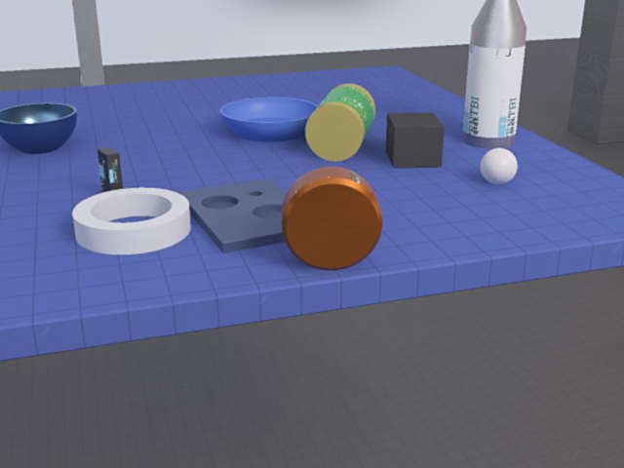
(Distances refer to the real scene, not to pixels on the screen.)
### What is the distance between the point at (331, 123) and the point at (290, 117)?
180 millimetres.

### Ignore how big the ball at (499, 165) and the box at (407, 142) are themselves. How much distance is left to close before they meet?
57 millimetres.

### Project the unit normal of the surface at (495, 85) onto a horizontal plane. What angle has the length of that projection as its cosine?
0 deg.

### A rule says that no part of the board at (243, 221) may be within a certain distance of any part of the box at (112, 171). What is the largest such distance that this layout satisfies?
59 millimetres.

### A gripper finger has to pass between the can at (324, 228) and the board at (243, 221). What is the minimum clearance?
33 millimetres.

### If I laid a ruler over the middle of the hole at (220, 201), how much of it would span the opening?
38 millimetres.

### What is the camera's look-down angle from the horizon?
24 deg.

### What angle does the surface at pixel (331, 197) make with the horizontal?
90 deg.

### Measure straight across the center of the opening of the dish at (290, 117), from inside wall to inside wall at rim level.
127 millimetres.

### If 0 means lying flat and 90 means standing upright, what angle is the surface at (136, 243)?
90 deg.

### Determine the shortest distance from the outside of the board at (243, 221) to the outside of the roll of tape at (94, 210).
7 millimetres.

